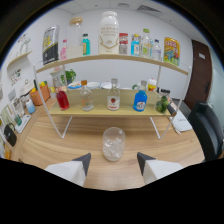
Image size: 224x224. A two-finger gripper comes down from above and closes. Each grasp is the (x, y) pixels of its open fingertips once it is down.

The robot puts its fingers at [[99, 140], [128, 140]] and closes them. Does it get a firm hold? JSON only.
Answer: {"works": true}

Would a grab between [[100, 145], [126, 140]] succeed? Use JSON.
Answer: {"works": true}

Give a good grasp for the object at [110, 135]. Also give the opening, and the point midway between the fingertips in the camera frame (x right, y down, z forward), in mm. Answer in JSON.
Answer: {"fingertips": [[100, 140], [128, 141]], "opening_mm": 83, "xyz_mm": [6, 85, 249]}

